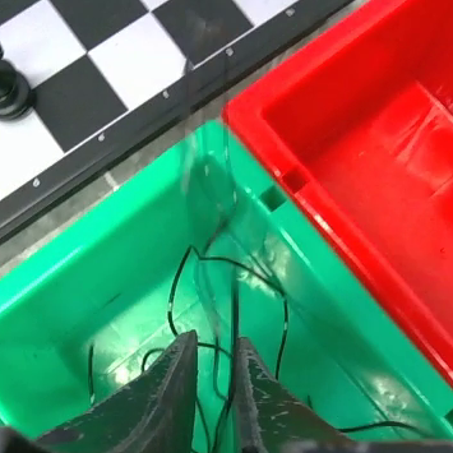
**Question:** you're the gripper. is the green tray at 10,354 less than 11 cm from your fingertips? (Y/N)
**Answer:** Y.

